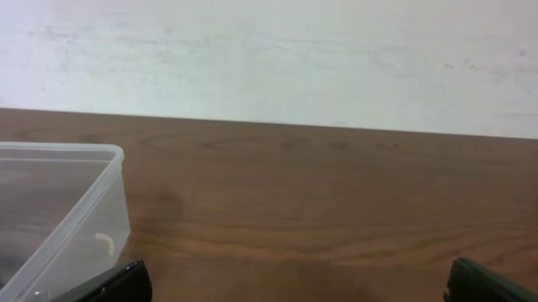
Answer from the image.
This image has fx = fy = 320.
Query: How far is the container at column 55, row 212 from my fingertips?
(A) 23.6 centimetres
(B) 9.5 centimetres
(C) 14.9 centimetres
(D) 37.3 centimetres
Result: D
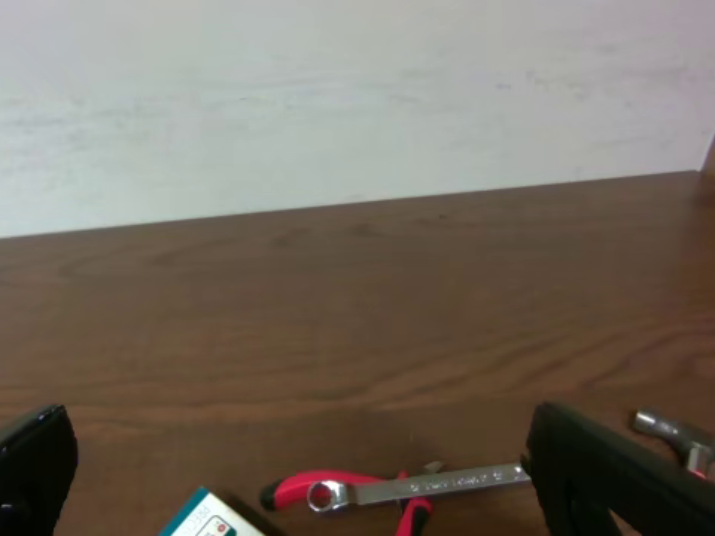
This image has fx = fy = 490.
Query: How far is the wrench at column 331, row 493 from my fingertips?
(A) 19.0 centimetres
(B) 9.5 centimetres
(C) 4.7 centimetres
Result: A
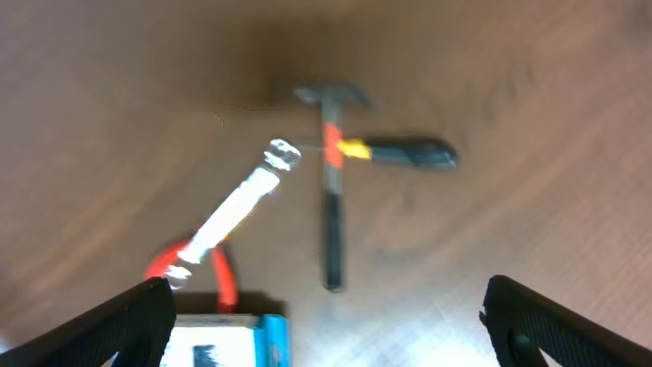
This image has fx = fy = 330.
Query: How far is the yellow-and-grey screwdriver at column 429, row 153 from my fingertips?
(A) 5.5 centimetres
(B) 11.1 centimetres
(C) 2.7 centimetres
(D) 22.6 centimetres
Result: D
